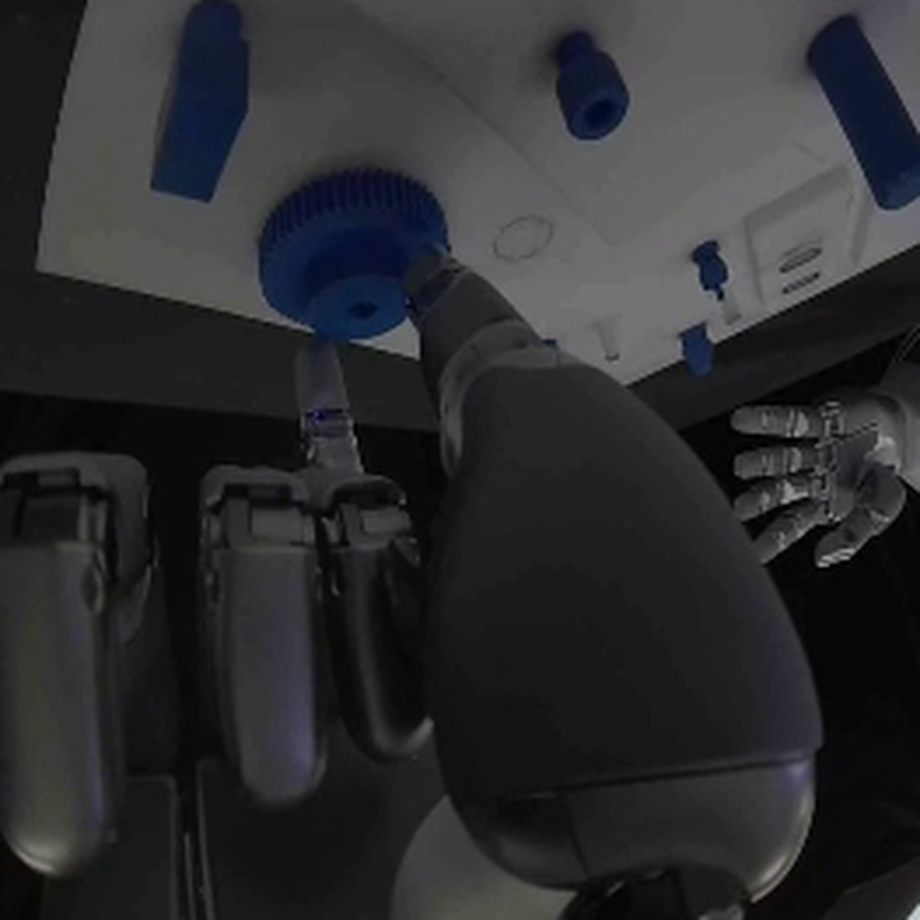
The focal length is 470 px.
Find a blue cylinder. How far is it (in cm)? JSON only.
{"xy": [589, 89], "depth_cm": 8.1}
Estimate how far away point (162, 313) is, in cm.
16.6
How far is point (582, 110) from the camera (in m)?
0.08
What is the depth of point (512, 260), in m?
0.18
